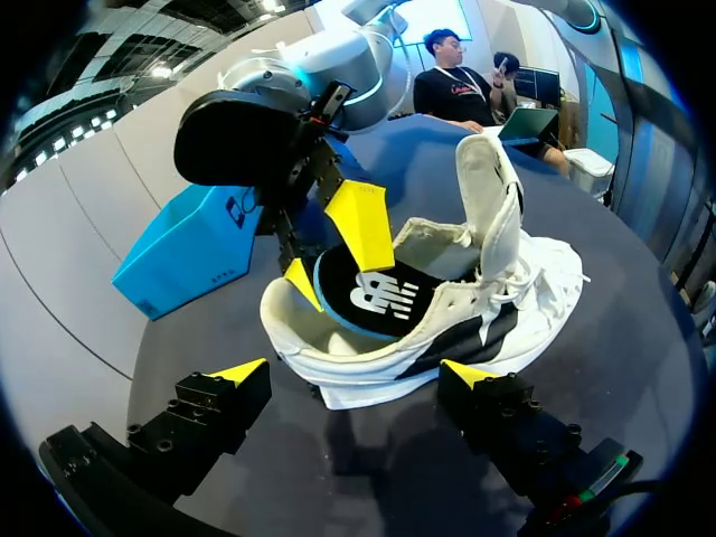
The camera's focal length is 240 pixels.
- Can you measure the point at (x=327, y=396) to the shoe @ (x=448, y=323)? Round it.
- About 12 cm.
- depth from camera for the point at (x=199, y=377)
Round it.
- About 7 cm.
- Please estimate how far the point at (x=166, y=191) lies from the point at (x=371, y=150). Round it.
- About 234 cm.
- Let me know the depth of the point at (x=356, y=417). Round it.
- About 18 cm.
- Would you say the point at (x=371, y=150) or the shoe @ (x=448, y=323) is farther from the camera?
- The point at (x=371, y=150).
- What's the straight distance from the point at (x=199, y=377) over to the point at (x=356, y=417)? Round it.
- About 16 cm.
